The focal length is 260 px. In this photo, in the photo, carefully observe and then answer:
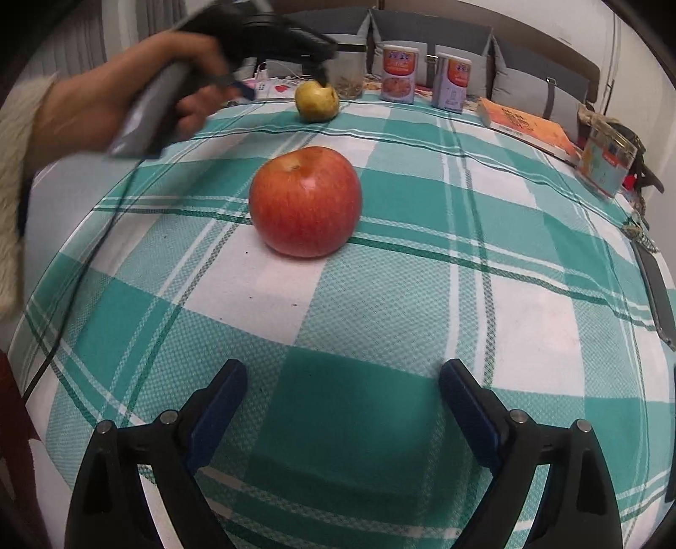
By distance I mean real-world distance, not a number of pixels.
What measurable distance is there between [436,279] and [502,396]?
0.08 meters

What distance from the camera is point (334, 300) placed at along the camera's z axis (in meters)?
0.14

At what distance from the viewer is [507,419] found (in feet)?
0.21

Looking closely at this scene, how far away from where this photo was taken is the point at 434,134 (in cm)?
28.5

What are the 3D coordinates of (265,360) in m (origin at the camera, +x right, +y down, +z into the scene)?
(-0.037, 0.034, 0.119)

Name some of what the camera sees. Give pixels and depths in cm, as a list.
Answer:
- apple (305, 202): 12.0 cm

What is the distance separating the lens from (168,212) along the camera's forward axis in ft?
0.64

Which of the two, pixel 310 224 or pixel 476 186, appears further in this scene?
pixel 476 186

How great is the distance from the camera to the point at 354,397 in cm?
10.9

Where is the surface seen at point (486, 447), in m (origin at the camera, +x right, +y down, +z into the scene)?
(0.048, 0.051, 0.064)

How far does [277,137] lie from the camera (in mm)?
275

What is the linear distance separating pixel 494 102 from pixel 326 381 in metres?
1.39

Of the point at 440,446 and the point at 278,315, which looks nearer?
the point at 440,446

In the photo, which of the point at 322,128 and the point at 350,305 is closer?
the point at 350,305

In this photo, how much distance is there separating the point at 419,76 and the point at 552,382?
4.180 feet

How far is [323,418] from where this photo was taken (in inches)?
4.08

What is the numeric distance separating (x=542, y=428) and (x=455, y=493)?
53 millimetres

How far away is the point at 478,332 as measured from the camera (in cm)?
12.6
